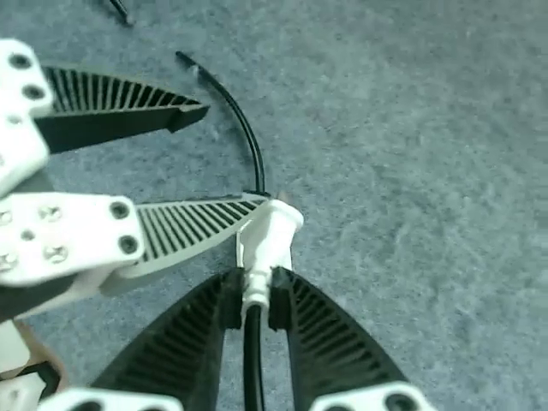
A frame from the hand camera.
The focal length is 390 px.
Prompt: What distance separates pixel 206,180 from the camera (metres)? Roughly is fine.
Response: Around 0.24m.

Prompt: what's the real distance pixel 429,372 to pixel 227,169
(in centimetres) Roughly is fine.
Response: approx 17cm

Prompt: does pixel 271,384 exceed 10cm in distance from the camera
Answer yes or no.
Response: yes

